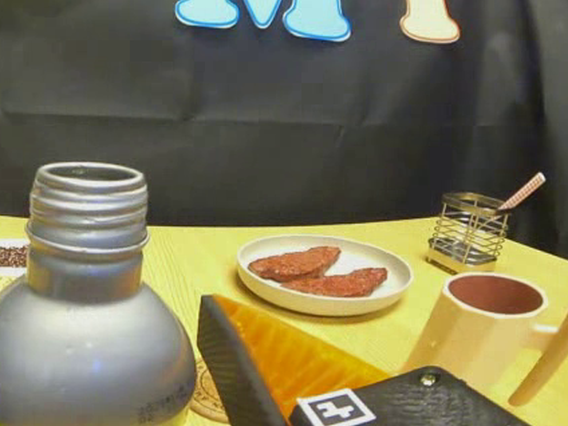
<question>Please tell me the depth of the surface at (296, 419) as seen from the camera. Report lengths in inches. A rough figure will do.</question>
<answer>Depth: 3 in.</answer>
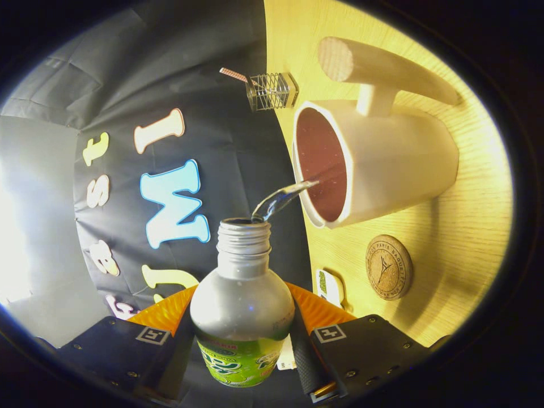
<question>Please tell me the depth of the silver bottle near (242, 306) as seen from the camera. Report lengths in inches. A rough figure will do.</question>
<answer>Depth: 3 in.</answer>
